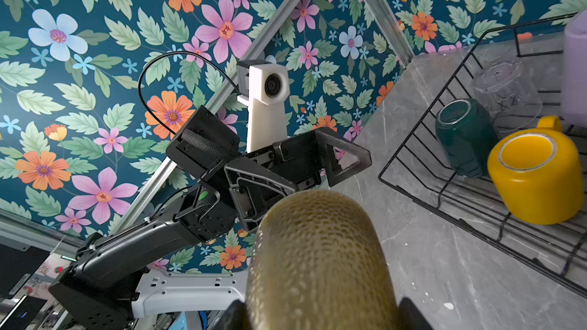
### Please estimate the real-world length of the yellow mug, taking its longest visible dimension. Measure in inches. Tell me briefly.
Physically, the yellow mug is about 4.6 in in length.

### Tell me the distance between the dish rack @ (580, 251) and the yellow mug @ (534, 167). Measure in inches. Use a full sentence.
The direct distance between the dish rack @ (580, 251) and the yellow mug @ (534, 167) works out to 5.2 in.

